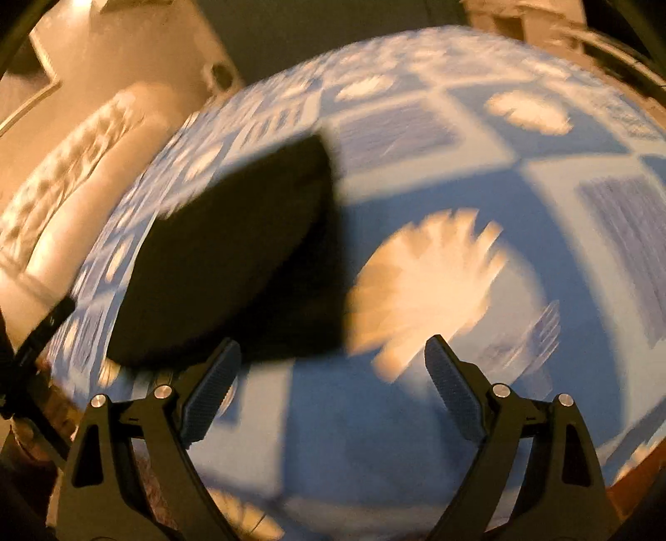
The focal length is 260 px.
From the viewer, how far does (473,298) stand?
0.147 meters

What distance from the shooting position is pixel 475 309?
0.143m

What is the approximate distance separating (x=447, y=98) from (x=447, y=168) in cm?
19.8

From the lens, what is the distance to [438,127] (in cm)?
26.7

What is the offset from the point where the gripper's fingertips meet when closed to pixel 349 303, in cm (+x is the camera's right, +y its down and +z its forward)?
(1.0, -1.1, 5.3)

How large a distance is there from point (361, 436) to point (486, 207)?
19.2 centimetres

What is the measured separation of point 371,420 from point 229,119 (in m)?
1.017

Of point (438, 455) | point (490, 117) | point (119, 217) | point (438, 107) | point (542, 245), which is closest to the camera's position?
point (438, 455)

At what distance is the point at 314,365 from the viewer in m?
0.165

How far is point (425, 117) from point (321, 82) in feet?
1.607

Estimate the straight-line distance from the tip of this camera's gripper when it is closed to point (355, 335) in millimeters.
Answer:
40

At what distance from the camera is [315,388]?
0.154m

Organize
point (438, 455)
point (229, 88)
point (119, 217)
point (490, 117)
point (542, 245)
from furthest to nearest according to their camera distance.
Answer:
point (229, 88), point (119, 217), point (490, 117), point (542, 245), point (438, 455)

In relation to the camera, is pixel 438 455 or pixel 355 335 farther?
pixel 355 335

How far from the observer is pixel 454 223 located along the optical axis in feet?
0.603

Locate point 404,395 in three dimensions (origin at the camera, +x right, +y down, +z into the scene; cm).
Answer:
(4.1, 7.4, 13.2)

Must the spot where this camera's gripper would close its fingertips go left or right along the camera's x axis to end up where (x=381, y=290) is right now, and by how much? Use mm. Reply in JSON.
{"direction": "right", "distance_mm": 32}

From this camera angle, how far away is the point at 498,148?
211mm

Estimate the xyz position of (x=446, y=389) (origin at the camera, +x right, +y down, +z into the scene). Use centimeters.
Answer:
(4.4, 4.8, 8.6)

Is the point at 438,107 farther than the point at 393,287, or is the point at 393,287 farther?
the point at 438,107

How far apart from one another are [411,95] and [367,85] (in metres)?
0.160

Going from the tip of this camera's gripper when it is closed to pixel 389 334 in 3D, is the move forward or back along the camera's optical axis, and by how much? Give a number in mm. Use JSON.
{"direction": "forward", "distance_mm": 29}

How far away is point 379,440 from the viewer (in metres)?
0.121

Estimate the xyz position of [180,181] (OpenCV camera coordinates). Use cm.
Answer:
(-41.4, -23.5, 57.2)

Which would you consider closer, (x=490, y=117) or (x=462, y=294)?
(x=462, y=294)

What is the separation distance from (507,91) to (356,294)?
419 mm

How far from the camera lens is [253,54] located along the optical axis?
2.016 meters
